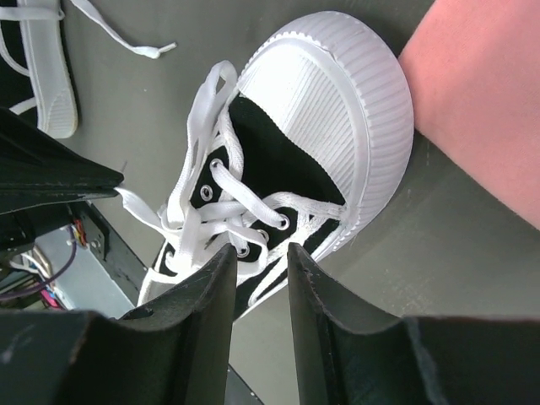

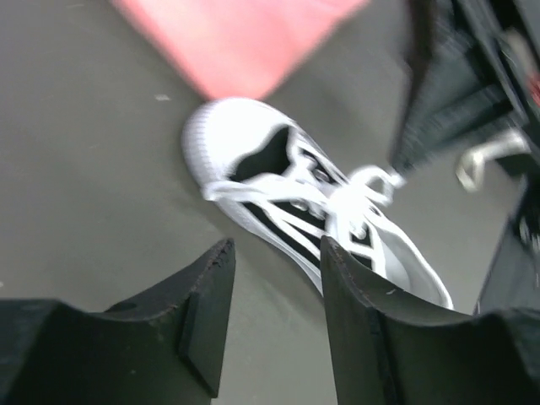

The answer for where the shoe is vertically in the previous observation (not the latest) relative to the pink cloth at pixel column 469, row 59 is down.
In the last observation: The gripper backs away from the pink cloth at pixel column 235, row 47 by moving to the right.
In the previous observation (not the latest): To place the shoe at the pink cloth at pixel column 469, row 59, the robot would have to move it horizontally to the right in the image.
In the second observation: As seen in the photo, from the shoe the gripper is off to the right.
